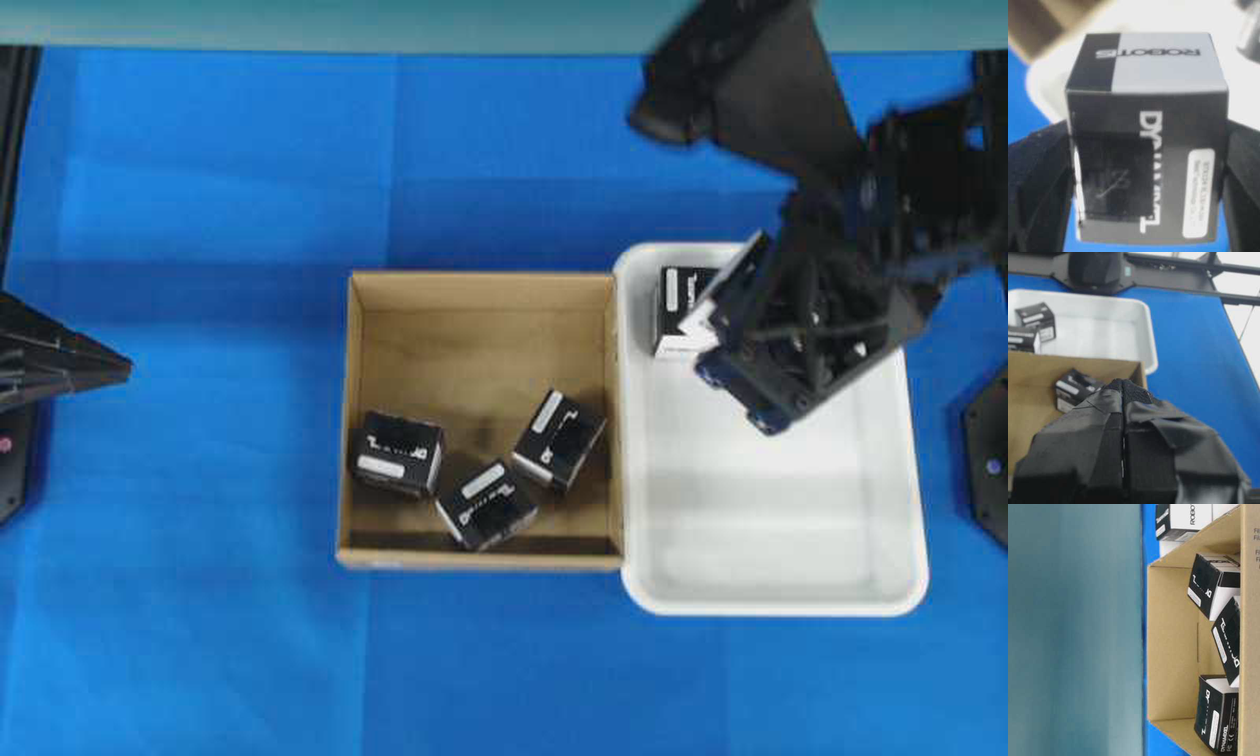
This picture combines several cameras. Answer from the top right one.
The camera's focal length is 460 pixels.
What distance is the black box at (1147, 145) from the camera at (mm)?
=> 132 mm
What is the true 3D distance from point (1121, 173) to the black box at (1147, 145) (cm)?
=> 1.3 cm
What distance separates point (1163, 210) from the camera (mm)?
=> 144 mm
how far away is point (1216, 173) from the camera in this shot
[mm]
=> 136 mm
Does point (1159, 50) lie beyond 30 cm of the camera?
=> no
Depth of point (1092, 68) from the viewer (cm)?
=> 13.6 cm
